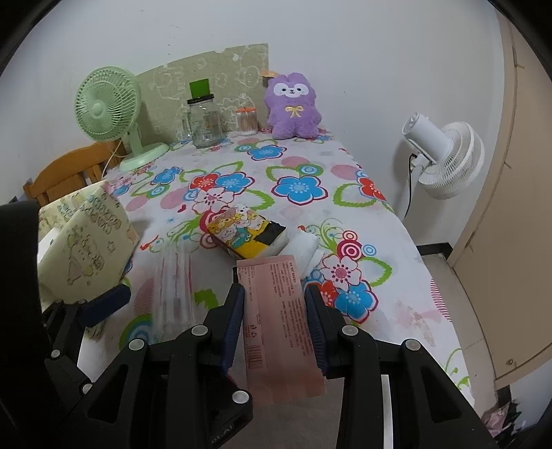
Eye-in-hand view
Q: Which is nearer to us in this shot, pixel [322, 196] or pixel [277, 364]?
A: Pixel [277, 364] is nearer.
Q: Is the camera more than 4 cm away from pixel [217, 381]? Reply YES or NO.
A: YES
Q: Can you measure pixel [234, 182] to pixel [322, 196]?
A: Around 14.8 cm, point to point.
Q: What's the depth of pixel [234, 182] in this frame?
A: 34.2 cm from the camera.
